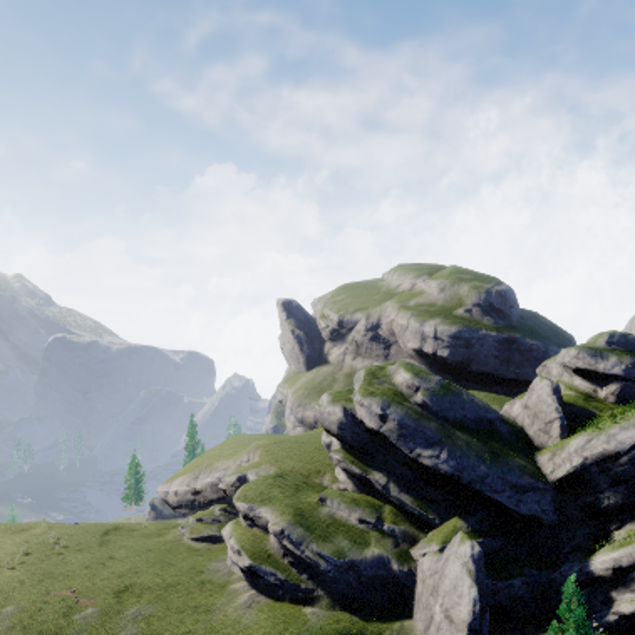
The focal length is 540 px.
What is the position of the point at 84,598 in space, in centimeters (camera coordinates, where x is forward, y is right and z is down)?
(3444, -1529, 1863)

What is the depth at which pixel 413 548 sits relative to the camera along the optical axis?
1373 inches

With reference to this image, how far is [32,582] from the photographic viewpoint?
3643cm

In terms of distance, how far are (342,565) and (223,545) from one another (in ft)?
47.1

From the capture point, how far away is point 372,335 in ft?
229

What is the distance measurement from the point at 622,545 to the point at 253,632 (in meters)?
21.3

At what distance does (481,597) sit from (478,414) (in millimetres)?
12493

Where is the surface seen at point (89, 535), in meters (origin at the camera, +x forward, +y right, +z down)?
(46.01, -19.89, 19.22)

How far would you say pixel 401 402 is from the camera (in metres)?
37.8

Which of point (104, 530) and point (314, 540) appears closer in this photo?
point (314, 540)

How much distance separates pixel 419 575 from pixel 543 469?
33.9ft

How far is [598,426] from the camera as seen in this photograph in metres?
32.3

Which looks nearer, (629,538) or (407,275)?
(629,538)

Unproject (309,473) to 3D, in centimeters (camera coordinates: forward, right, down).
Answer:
(4630, -72, 1379)

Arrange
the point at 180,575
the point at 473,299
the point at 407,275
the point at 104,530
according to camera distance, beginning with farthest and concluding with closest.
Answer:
the point at 407,275, the point at 473,299, the point at 104,530, the point at 180,575

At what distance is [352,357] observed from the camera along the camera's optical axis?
234 ft

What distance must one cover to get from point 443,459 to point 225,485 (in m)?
23.4

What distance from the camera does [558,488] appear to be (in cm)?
3306

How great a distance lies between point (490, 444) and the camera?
3545 centimetres

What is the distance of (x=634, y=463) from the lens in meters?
29.8

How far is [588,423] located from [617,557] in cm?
784

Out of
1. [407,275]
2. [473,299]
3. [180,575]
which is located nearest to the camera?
[180,575]

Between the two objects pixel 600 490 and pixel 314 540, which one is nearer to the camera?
pixel 600 490
